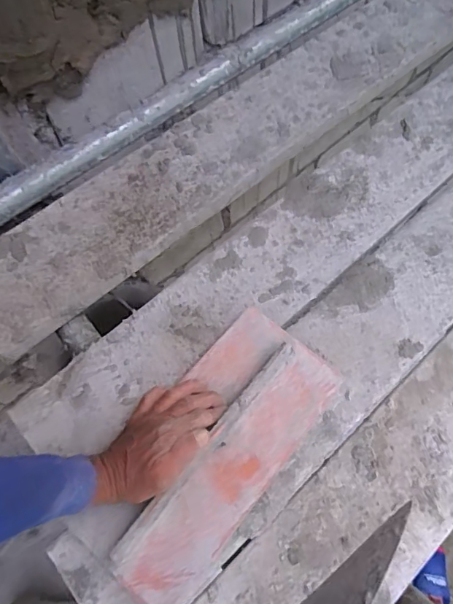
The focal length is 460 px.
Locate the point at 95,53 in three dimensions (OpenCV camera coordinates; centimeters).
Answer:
(-23.4, -44.8, 82.4)

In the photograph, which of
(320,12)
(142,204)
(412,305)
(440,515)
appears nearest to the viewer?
(440,515)

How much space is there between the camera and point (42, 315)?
0.622m

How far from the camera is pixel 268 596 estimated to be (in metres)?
0.512

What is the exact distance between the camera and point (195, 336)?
0.616m

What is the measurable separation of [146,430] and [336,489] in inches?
9.25

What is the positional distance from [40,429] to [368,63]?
0.748 metres

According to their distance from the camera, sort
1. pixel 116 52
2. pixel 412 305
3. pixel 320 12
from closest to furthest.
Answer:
pixel 412 305
pixel 320 12
pixel 116 52

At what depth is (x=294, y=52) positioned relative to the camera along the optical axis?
741 millimetres

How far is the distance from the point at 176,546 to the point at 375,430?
0.264m

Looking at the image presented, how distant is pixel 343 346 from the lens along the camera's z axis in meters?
0.591

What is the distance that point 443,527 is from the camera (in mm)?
517

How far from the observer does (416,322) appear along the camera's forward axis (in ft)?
1.963

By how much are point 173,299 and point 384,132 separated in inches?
16.93

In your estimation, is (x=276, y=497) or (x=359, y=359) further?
(x=359, y=359)

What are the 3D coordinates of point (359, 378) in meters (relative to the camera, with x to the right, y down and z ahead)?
(0.173, 0.098, 0.577)

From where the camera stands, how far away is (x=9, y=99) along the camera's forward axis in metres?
0.772

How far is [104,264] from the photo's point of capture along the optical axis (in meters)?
0.641

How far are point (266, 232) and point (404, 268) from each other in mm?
204

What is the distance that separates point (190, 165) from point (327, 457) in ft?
1.482

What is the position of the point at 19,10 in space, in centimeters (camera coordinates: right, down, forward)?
(-28.8, -40.9, 64.8)

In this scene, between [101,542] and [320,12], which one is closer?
[101,542]

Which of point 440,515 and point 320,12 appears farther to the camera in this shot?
point 320,12
